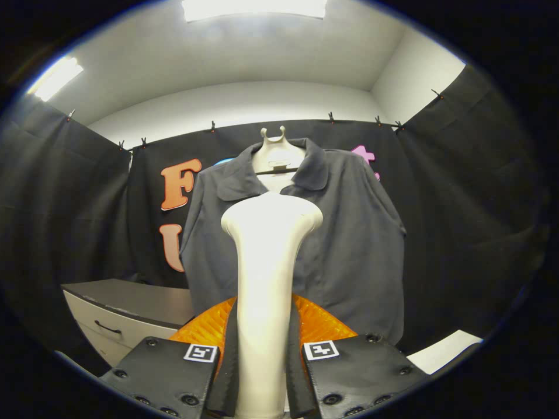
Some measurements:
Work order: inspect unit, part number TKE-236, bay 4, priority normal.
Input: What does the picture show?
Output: A gripper holds a smooth white object in front of a dark collared garment on a hanger, with black curtains behind it.
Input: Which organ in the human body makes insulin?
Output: The pancreas
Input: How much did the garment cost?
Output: Can't tell from the photo.
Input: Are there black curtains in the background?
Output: Yes, black curtains hang in the background.
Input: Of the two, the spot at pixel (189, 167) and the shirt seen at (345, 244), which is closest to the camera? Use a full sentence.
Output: Of the shirt seen at (345, 244) and the spot at pixel (189, 167), the one nearer the lens is the shirt seen at (345, 244).
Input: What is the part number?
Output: TKE-236
